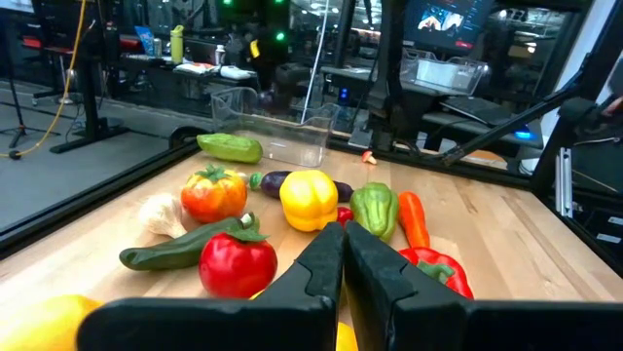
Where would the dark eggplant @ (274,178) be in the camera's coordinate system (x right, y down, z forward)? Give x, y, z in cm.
(-6.3, 0.0, 48.8)

